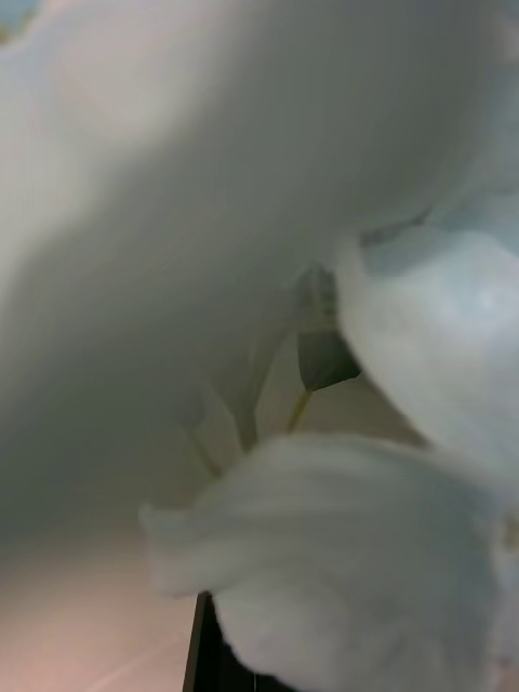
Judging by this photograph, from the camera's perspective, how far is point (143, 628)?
10.9 centimetres

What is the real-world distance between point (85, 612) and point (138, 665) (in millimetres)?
19

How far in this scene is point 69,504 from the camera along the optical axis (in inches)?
4.59

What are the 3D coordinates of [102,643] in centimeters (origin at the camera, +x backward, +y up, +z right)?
(-10.9, -7.8, -4.0)

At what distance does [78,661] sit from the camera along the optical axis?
0.109 metres

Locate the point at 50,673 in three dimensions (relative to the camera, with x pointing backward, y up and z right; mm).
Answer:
(-109, -85, -54)

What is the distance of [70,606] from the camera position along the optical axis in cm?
11.2

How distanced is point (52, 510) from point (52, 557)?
1.2 cm

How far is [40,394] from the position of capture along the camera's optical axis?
0.412 feet

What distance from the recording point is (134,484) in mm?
119

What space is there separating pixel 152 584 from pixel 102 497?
0.087 ft

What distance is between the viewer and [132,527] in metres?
0.114

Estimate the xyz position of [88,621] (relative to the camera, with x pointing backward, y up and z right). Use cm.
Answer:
(-11.1, -7.3, -4.5)

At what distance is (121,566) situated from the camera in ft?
0.368

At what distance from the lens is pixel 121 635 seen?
0.109 m
